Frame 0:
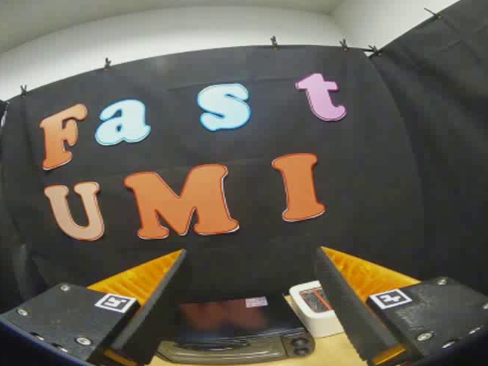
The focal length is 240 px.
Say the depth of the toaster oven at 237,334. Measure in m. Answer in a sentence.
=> The toaster oven at 237,334 is at a depth of 0.508 m.
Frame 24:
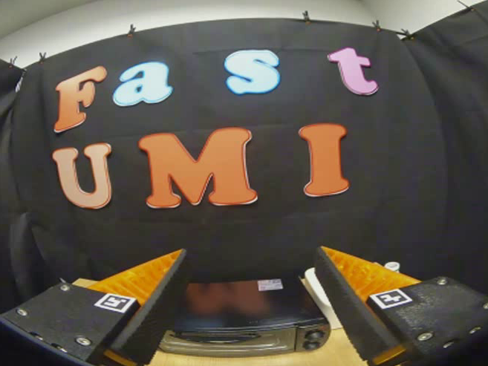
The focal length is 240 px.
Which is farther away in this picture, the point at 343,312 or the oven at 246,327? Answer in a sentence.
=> Of the point at 343,312 and the oven at 246,327, the one sitting further away is the oven at 246,327.
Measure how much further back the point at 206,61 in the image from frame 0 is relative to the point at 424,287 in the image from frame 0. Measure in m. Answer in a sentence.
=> Measured from the camera, the point at 206,61 in the image from frame 0 sits behind the point at 424,287 in the image from frame 0 by 0.859 m.
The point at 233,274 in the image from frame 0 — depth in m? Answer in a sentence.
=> The range from the camera to the point at 233,274 in the image from frame 0 is 0.891 m.
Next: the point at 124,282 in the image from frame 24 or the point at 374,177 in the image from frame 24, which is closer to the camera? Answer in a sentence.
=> Weighing the point at 124,282 in the image from frame 24 against the point at 374,177 in the image from frame 24 for camera distance, the nearer is the point at 124,282 in the image from frame 24.
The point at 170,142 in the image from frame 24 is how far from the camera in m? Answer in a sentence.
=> The estimated depth of the point at 170,142 in the image from frame 24 from the camera is 0.844 m.
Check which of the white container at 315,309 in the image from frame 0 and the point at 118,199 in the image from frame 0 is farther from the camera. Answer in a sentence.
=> Measured from the camera, the farther of the white container at 315,309 in the image from frame 0 and the point at 118,199 in the image from frame 0 is the point at 118,199 in the image from frame 0.
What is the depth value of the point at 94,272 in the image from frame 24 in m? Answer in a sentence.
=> Measured from the camera, the point at 94,272 in the image from frame 24 is 0.887 m away.
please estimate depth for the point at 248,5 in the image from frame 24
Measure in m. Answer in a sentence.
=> The point at 248,5 in the image from frame 24 sits 1.119 m from the camera.
